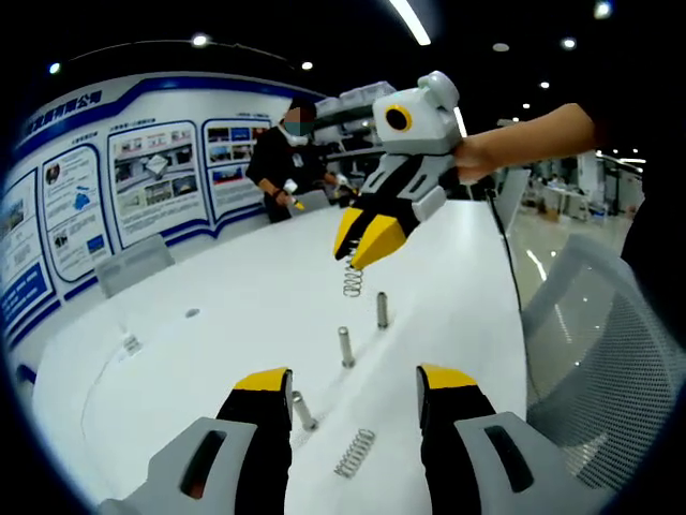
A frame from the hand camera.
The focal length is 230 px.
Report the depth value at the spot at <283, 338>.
Around 0.327 m.
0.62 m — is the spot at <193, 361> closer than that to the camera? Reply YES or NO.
YES
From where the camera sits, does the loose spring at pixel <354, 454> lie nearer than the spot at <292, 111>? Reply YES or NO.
YES
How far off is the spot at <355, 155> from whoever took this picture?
The spot at <355, 155> sits about 2.310 m away.
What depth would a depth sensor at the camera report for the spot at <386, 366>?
I'd estimate 0.258 m.
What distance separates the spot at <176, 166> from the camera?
I'd say 1.509 m.
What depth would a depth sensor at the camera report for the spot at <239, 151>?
Roughly 2.080 m.
